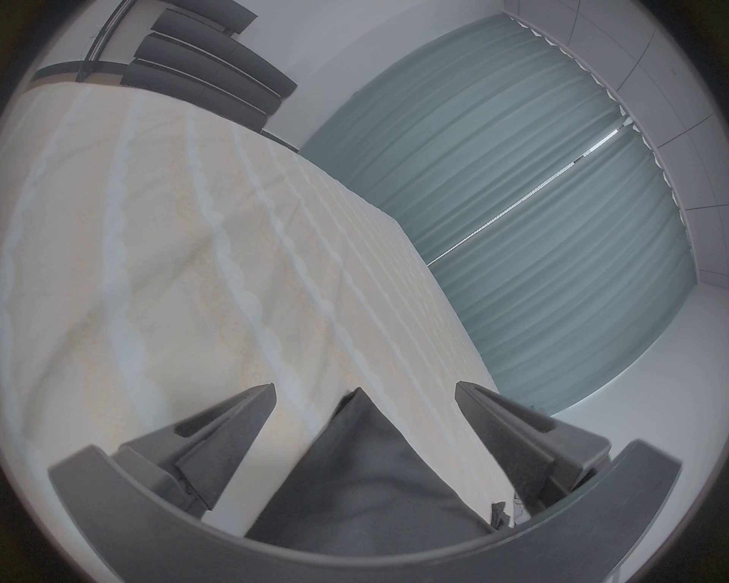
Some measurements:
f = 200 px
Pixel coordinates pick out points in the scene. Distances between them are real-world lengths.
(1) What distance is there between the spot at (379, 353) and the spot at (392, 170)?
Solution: 1.641 m.
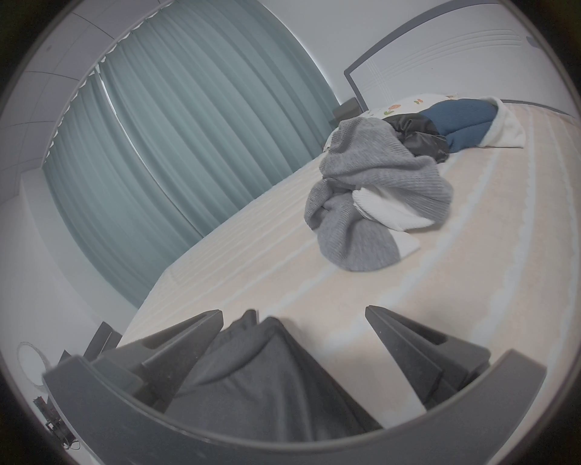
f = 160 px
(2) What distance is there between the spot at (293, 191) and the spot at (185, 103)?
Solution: 1.280 m.
